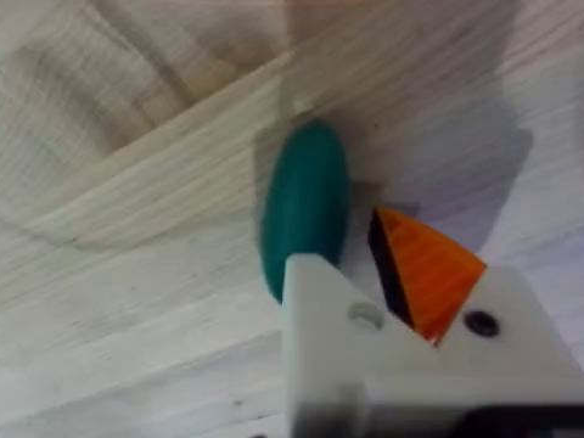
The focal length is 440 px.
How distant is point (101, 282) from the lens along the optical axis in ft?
0.70

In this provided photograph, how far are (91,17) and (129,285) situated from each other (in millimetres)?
122

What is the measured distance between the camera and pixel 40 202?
0.18 metres

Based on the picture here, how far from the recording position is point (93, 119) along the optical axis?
0.542ft

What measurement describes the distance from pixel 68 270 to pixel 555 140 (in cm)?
21.7

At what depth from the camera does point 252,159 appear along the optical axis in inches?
6.96

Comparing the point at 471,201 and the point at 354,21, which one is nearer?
the point at 354,21

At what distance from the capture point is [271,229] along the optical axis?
186mm

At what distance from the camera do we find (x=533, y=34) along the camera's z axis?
0.503ft

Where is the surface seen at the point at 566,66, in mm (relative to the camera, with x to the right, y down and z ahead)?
(94, -53, 160)

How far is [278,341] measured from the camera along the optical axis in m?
0.24

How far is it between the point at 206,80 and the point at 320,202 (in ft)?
0.21

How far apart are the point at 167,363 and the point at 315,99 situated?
17.1 cm

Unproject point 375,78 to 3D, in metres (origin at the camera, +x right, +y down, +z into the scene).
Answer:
(0.029, -0.050, 0.160)

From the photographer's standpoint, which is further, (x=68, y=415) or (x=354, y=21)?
(x=68, y=415)

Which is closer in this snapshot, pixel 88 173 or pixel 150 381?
pixel 88 173

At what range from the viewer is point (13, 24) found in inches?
5.74

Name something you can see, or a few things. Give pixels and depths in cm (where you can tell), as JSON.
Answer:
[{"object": "bare white holder", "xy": [335, 323]}, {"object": "vegetable", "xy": [303, 200], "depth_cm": 18.0}]
